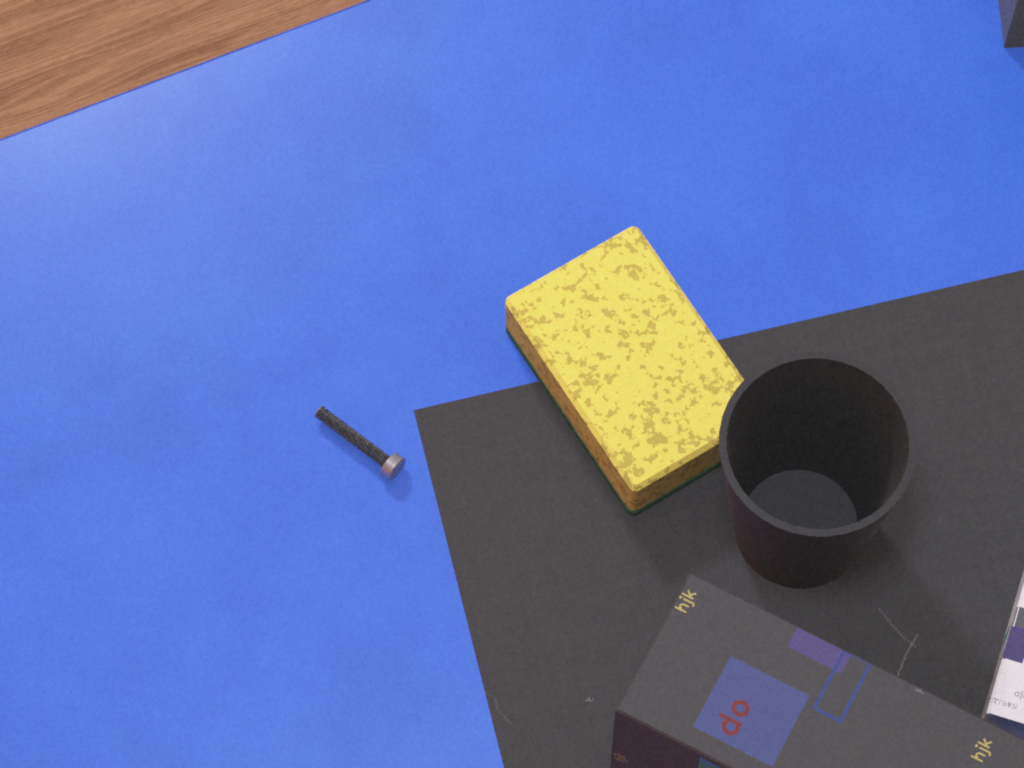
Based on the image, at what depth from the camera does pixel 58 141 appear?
1487 mm

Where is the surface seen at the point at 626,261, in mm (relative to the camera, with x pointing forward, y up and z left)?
(1428, 51, -47)

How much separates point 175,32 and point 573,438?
109.7 centimetres

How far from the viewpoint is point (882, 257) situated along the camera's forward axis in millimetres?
1465

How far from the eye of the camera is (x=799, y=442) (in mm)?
1404

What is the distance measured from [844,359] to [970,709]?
159 mm

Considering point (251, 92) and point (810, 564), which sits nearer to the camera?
point (810, 564)

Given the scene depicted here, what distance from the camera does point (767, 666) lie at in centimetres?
120.2

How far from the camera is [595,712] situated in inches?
54.76

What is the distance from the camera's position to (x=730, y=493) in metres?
1.338

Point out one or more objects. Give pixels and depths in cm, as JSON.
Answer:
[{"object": "sponge", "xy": [627, 367], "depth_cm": 141.0}]

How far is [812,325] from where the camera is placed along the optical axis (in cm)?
145.3

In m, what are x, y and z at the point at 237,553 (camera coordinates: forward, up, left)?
(1.417, -0.070, 0.113)

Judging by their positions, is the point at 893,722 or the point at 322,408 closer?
the point at 893,722

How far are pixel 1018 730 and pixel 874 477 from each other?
0.115 metres

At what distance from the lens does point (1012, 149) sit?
148.4 centimetres

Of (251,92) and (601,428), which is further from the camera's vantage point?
(251,92)

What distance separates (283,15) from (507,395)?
3.519 ft
